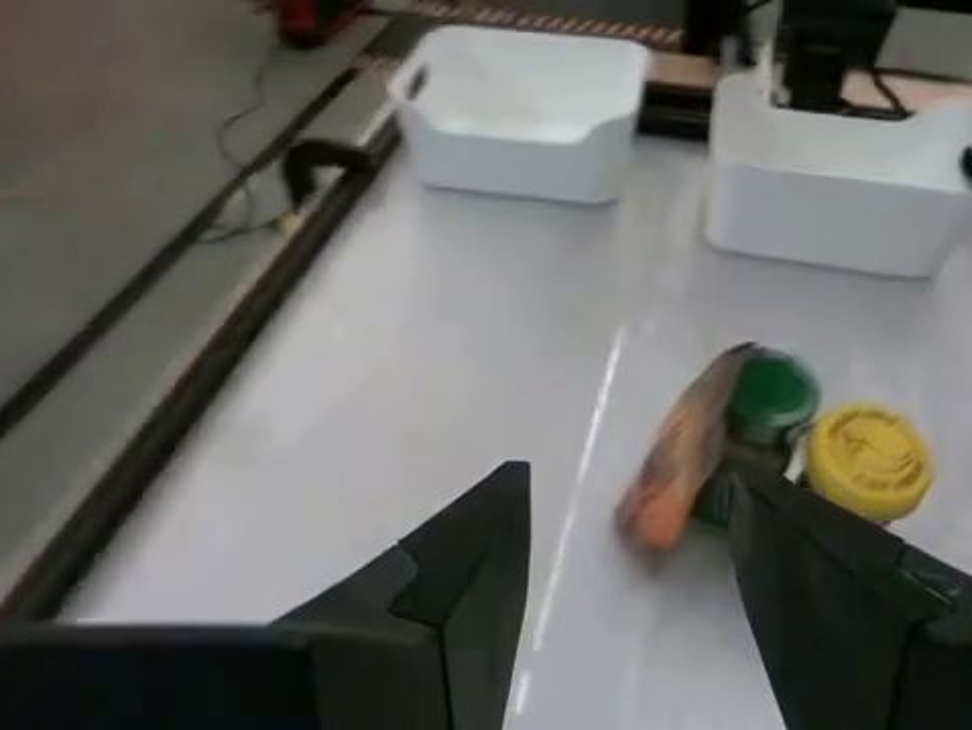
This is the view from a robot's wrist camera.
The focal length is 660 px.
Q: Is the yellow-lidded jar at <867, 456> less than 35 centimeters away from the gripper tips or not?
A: yes
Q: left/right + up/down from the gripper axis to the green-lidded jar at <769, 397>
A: The in-plane displacement from the gripper axis to the green-lidded jar at <769, 397> amounts to 7.5 centimeters to the right and 5.1 centimeters down.
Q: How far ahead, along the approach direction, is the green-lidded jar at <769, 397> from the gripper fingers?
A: Counting only the direction the gripper points, the green-lidded jar at <769, 397> is ahead of the jaw tips by 16.7 centimeters.
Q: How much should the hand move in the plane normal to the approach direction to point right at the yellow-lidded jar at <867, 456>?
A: The alignment correction needed for the yellow-lidded jar at <867, 456> in the gripper's own frame is 10.7 centimeters to the right and 6.5 centimeters down.
